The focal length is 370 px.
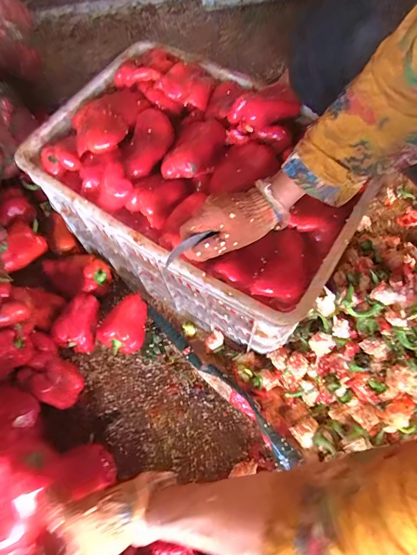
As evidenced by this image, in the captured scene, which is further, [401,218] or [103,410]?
[401,218]

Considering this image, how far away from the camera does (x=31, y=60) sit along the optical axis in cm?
80.6

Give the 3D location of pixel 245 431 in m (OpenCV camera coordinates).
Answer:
(0.065, 0.271, 0.644)

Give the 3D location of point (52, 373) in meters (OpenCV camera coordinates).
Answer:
(-0.260, 0.160, 0.608)

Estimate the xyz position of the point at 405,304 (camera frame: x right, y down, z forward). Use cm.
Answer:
(31.3, 4.2, 58.1)

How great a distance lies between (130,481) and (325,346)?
357mm

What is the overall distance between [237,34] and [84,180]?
2.181ft

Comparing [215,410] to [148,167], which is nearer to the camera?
[148,167]

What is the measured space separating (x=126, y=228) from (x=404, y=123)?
1.166 feet

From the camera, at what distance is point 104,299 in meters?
0.733

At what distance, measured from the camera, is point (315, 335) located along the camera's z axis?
598 millimetres

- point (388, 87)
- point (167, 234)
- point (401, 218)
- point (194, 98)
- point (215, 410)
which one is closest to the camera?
point (388, 87)

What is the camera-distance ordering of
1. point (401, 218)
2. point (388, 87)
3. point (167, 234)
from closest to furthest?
1. point (388, 87)
2. point (167, 234)
3. point (401, 218)

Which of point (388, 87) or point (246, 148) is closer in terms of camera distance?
point (388, 87)

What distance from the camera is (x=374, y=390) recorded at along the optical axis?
0.594 metres

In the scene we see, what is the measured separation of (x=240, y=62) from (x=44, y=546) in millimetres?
1082

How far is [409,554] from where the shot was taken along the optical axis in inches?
7.88

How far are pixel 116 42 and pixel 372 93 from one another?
2.630 feet

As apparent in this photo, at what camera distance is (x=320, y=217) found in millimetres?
495

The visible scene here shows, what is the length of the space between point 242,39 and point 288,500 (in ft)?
3.362

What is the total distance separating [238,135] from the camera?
0.550 m

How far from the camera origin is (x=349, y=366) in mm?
570

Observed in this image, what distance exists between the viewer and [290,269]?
47.0 centimetres
